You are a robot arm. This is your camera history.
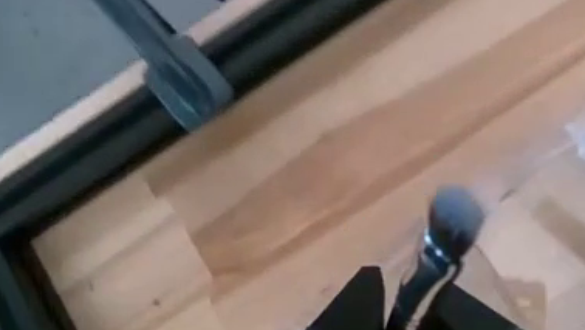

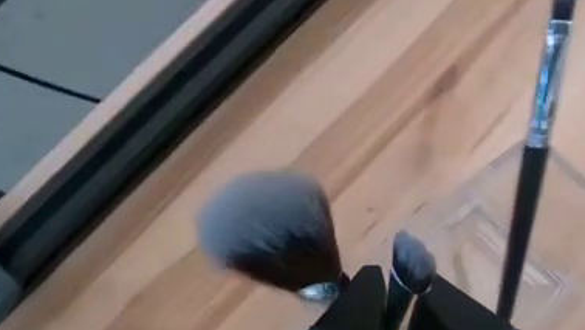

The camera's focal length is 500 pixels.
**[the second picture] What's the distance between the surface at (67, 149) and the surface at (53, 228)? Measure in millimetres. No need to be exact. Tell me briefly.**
Somewhere around 33 mm.

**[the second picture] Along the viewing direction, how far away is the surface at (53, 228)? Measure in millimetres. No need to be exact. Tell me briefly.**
The surface at (53, 228) sits about 210 mm away.

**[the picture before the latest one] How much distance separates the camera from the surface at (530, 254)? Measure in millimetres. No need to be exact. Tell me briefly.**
Roughly 179 mm.

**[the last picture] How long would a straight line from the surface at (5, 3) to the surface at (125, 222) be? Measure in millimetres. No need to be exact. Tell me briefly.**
1342 mm or so.

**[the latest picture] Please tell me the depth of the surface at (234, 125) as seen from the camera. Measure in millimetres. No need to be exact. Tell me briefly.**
It's about 223 mm away.

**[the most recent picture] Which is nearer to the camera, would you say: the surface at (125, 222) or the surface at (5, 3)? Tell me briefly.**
The surface at (125, 222) sits closer.

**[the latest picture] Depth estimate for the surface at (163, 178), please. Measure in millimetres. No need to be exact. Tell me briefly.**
Around 223 mm.

